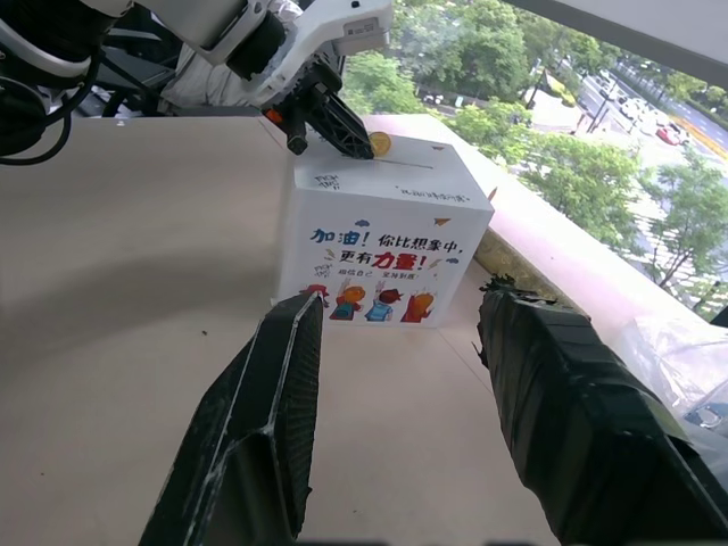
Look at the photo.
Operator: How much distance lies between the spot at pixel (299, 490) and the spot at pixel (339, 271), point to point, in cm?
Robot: 33.0
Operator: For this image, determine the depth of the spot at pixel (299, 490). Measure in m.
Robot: 0.072
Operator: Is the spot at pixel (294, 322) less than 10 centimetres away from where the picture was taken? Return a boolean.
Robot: True
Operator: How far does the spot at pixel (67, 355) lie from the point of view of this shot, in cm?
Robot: 34.1
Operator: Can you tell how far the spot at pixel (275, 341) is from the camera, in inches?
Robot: 2.9
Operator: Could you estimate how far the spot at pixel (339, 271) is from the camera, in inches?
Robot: 15.8
